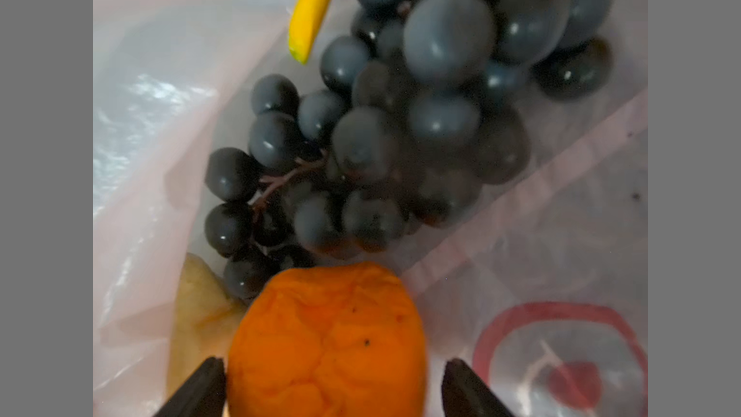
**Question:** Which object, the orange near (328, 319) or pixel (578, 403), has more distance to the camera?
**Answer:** Pixel (578, 403).

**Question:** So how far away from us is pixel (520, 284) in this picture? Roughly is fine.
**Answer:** Around 5 inches.

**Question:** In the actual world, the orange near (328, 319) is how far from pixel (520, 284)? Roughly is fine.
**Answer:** Around 3 inches.

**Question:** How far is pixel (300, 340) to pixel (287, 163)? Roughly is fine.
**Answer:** Around 2 inches.

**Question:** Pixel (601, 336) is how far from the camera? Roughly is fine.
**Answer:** Around 4 inches.

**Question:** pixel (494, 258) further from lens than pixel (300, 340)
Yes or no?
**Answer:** Yes.

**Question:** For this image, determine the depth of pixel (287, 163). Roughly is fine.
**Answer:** Around 5 inches.

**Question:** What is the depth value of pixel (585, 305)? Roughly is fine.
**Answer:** Around 4 inches.

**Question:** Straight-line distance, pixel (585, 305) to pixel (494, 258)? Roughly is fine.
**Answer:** Around 1 inch.

